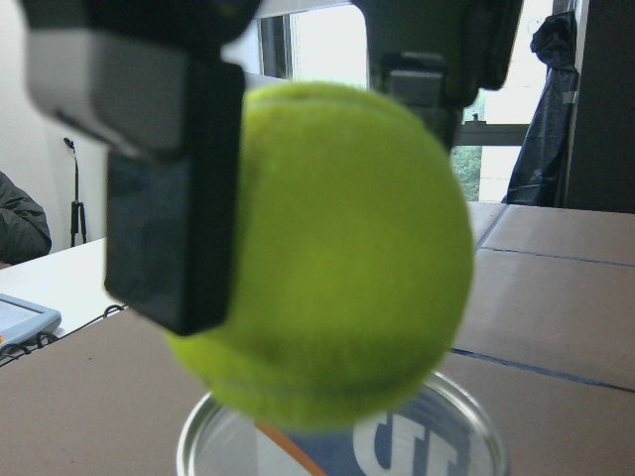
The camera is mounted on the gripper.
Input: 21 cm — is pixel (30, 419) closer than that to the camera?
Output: no
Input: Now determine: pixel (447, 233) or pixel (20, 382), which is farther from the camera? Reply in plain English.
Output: From the camera's viewpoint, the farther of pixel (447, 233) and pixel (20, 382) is pixel (20, 382).
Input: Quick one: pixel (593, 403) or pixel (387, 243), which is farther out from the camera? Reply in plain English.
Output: Of pixel (387, 243) and pixel (593, 403), the more remote from the camera is pixel (593, 403).
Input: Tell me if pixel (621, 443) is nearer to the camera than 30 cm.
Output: no
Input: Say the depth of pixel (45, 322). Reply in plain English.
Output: From the look of it, pixel (45, 322) is 81.5 cm from the camera.
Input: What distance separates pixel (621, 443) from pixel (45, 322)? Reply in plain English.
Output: The segment joining pixel (621, 443) and pixel (45, 322) has a length of 85.5 cm.
